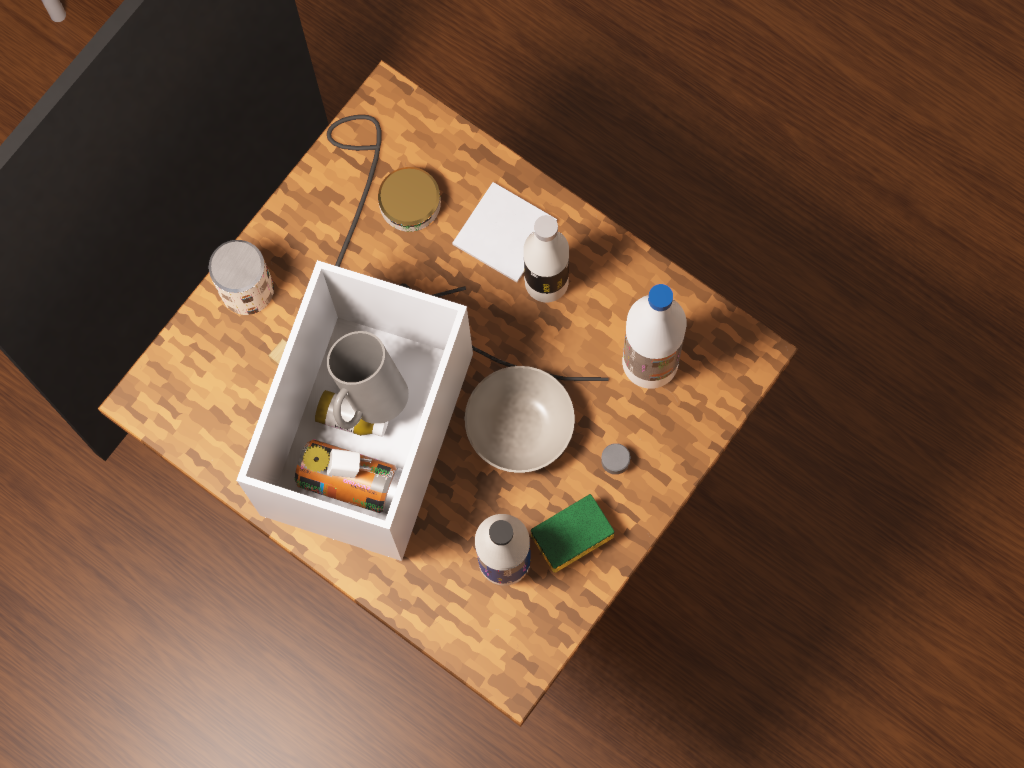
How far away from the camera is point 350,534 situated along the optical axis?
9.137 ft

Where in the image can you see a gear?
(320, 455)

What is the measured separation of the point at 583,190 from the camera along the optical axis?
376.5 cm

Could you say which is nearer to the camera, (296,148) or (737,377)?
(737,377)

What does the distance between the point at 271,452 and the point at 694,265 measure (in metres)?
1.169

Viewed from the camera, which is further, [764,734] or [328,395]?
[764,734]

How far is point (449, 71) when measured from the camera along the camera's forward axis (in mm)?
3827

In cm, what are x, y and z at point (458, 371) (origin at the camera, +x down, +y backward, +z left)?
(-1.6, -283.7, 7.0)

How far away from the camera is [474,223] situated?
2971 mm

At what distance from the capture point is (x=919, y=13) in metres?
3.838

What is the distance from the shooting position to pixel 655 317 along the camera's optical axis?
267.2 centimetres

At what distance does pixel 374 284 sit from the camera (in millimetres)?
2729

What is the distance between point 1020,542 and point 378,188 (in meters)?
1.306

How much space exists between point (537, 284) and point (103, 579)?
1.119 metres

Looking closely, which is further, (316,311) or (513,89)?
(513,89)

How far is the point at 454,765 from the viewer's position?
3.514 m

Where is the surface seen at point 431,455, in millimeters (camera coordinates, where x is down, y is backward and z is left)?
(94, -2828, 106)

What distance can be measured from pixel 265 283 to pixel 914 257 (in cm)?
132.4
